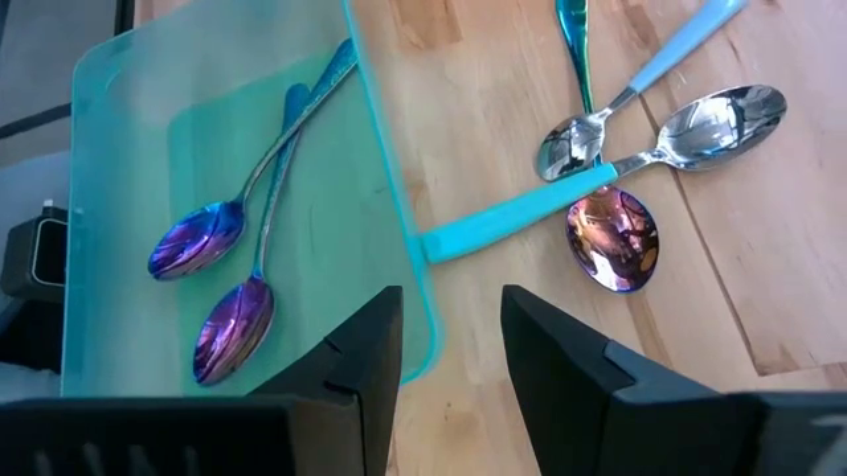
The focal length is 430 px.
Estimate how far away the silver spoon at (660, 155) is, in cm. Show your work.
Real size ≈ 18.3 cm
Edge pixels: (447, 259), (782, 96)
Size in the image = √((782 - 447)² + (259 - 96)²) = 373 px
Distance = focal length × real size / size in the image = 430 × 18.3 / 373 = 21.1 cm
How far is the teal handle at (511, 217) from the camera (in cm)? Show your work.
Real size ≈ 11.0 cm
Edge pixels: (424, 252), (617, 176)
Size in the image = √((617 - 424)² + (252 - 176)²) = 207 px
Distance = focal length × real size / size in the image = 430 × 11.0 / 207 = 22.9 cm
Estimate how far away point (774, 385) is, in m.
0.191
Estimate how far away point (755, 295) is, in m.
0.203
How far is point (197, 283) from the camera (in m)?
0.282
